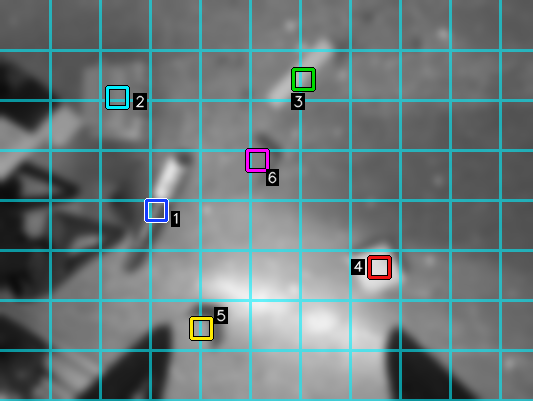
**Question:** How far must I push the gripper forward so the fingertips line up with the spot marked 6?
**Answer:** About 14.4 cm

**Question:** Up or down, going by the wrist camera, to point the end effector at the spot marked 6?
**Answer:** Up

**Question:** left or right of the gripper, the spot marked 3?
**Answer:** Right

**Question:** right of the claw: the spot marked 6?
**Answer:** No

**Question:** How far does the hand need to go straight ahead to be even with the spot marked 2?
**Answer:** About 20.5 cm

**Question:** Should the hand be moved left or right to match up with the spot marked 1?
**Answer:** Left

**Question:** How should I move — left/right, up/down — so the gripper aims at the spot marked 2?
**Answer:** 16.3 cm to the left, then 6.2 cm up

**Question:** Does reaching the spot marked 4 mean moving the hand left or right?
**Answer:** Right

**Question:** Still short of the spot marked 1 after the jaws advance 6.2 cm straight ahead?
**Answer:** Yes

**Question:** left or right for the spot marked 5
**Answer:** Left

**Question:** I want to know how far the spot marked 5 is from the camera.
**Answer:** About 22.7 cm

